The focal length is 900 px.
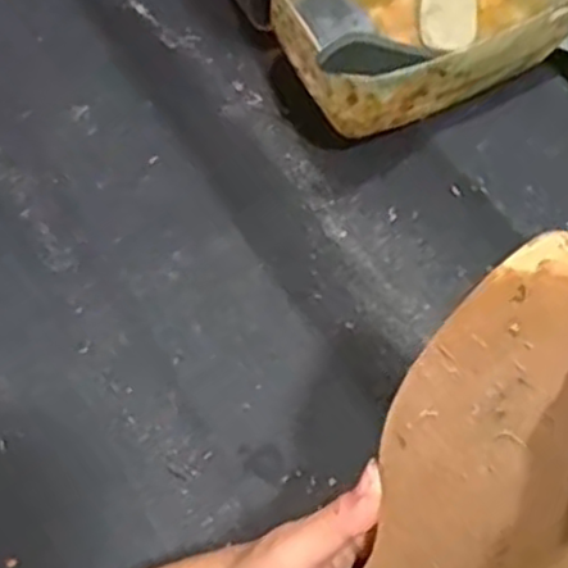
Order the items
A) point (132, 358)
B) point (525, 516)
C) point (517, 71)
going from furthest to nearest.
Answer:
point (517, 71) > point (132, 358) > point (525, 516)

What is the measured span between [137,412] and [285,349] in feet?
0.294

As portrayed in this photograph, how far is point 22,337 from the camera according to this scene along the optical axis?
1.707 ft

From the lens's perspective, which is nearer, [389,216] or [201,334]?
[201,334]

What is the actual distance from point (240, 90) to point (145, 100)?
8.2cm

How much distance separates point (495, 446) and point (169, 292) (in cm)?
27.1

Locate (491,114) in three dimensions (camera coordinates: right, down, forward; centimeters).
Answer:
(13.4, -10.9, 58.6)

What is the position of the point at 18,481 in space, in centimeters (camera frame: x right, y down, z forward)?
(-14.2, 10.5, 48.0)

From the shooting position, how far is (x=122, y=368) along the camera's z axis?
513 mm

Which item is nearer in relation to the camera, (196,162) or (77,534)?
(77,534)

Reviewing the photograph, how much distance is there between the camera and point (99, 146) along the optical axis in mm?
588

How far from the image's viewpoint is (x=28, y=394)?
0.504 metres

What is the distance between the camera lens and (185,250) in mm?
549

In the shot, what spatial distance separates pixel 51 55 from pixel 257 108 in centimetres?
14.5

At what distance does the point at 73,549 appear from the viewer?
0.460m

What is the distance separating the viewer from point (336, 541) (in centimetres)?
33.7

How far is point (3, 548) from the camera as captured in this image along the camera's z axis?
18.13 inches

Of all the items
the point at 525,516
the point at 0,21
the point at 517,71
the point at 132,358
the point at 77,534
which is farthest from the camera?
the point at 0,21

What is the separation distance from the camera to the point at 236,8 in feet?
2.144

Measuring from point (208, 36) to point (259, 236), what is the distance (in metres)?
0.197

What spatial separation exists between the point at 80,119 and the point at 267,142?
4.94 inches

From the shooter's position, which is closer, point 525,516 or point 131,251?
point 525,516

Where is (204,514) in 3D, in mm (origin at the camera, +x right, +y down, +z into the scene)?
(-42, 121, 470)
